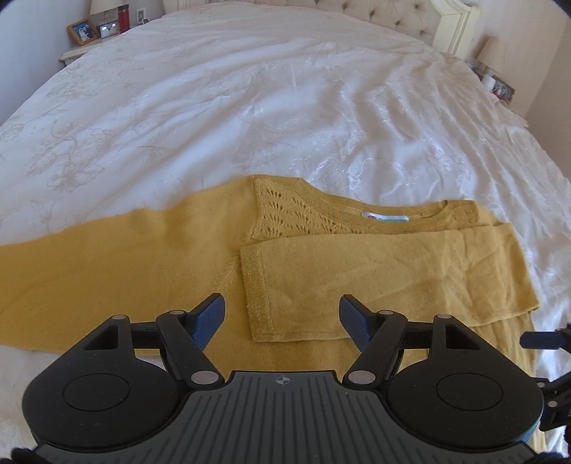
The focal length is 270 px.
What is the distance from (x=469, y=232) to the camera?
0.285 meters

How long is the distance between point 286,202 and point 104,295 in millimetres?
194

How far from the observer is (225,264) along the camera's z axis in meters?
0.222

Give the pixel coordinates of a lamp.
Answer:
(494, 51)

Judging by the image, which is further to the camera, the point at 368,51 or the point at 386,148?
the point at 368,51

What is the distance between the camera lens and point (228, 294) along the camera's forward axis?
0.209 m

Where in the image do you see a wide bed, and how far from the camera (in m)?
[249, 106], 0.368 m

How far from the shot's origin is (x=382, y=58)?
0.683 meters

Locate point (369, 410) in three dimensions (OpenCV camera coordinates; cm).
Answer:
(2.0, 3.9, 4.9)

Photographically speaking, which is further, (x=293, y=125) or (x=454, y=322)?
(x=293, y=125)

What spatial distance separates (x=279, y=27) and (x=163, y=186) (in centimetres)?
81.2

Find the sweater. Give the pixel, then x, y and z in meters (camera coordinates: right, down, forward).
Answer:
(171, 250), at (-0.098, 0.010, 0.221)

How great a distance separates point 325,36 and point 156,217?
2.758 feet

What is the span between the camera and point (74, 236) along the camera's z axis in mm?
208

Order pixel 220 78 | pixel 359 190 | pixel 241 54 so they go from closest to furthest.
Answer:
pixel 359 190 < pixel 220 78 < pixel 241 54

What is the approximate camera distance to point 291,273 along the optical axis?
0.744ft

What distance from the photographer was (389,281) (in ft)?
0.776

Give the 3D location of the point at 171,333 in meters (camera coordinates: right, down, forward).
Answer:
(-0.039, 0.033, 0.083)

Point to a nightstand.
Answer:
[77,51]

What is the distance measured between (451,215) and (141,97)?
0.505 meters

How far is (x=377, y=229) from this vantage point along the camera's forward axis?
0.272 meters

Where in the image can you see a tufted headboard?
(385,14)
